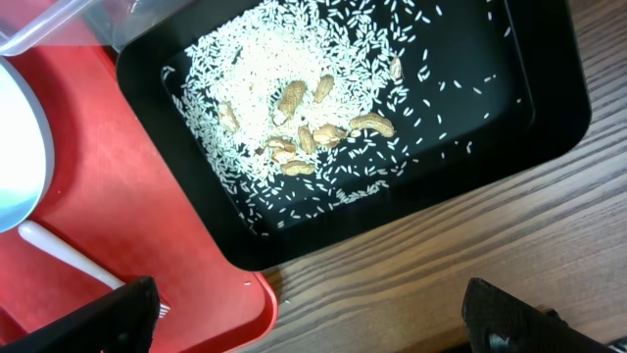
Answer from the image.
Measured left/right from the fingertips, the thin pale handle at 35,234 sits 25.8 cm to the left.
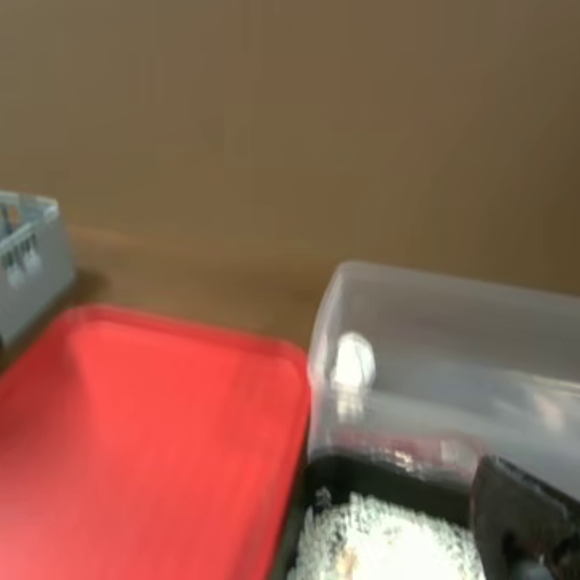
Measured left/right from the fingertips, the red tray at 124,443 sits 8.6 cm to the left.
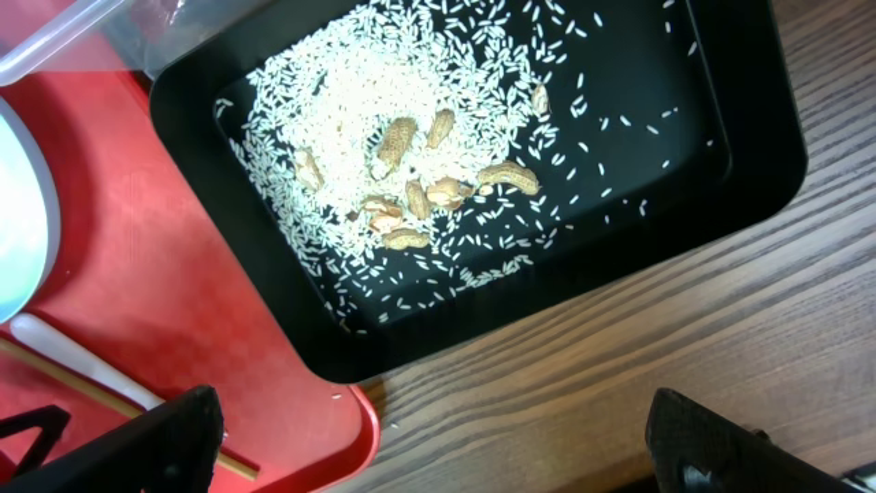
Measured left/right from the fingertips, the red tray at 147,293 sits 18.6 cm to the left.
